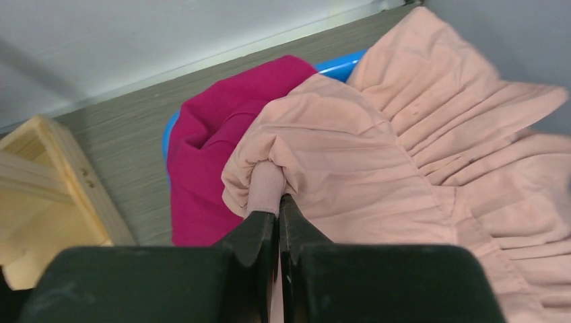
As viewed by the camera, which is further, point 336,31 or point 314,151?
point 336,31

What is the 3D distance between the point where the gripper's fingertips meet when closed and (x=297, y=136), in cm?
5.9

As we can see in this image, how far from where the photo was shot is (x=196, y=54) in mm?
461

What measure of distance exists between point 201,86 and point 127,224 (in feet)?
0.757

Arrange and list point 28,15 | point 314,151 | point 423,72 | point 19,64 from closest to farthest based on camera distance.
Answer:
1. point 314,151
2. point 423,72
3. point 28,15
4. point 19,64

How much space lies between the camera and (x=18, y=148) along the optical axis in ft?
1.331

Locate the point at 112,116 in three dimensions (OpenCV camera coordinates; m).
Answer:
(-0.267, -0.076, 0.456)

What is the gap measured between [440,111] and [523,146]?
0.064 meters

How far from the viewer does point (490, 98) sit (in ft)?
0.746

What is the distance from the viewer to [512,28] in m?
0.330

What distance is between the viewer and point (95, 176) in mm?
423

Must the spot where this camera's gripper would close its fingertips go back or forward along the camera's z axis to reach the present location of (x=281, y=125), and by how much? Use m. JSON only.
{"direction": "forward", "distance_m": 0.049}

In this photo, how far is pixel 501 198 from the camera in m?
0.214

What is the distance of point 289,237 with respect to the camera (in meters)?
0.089

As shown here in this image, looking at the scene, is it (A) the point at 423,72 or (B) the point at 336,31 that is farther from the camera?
(B) the point at 336,31

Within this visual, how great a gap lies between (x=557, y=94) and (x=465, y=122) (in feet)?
0.206

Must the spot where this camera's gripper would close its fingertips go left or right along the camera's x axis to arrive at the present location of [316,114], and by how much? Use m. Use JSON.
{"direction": "right", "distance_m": 0.028}

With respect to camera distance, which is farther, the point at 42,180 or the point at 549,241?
the point at 42,180

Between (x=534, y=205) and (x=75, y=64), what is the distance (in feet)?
1.800

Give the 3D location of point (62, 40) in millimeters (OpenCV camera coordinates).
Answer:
(-286, -162, 375)

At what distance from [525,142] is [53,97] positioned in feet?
1.981

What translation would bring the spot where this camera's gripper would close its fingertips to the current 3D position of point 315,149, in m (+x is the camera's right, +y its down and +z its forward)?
(0.026, -0.028, 0.048)

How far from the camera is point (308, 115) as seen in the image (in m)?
0.213

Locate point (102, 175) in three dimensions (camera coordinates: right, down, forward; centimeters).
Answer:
(-26.6, 1.6, 42.9)

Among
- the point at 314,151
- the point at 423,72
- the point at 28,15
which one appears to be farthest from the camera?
the point at 28,15

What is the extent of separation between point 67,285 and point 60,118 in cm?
55.5

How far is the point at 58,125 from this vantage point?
436mm
